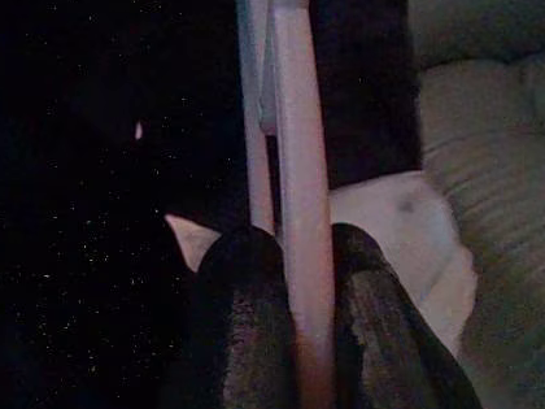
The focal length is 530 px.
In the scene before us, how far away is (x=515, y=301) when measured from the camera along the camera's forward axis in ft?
1.591

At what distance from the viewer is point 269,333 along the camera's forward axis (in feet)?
0.210

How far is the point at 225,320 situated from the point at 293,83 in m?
0.038

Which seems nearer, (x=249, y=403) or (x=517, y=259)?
(x=249, y=403)

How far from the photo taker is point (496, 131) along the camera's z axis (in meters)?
0.616

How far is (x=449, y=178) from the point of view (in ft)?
1.926

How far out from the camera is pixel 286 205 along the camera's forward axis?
77 mm

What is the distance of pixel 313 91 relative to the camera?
82 millimetres

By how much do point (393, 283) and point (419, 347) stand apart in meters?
0.010

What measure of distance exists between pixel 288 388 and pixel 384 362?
1.2cm

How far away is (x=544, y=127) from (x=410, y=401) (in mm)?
678

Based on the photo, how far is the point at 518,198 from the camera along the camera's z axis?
1.776 ft

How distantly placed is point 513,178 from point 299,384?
556 mm

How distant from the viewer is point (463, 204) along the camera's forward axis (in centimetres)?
56.1

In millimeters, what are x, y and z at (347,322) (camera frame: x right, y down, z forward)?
(9, 15, 67)

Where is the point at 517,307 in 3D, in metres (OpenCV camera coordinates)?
(0.223, 0.094, 0.483)

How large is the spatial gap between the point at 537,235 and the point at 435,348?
49.8cm

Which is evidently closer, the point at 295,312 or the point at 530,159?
the point at 295,312

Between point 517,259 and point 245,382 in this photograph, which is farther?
point 517,259

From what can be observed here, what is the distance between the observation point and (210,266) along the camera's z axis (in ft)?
0.247

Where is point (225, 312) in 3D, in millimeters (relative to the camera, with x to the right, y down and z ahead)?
(-6, 14, 66)
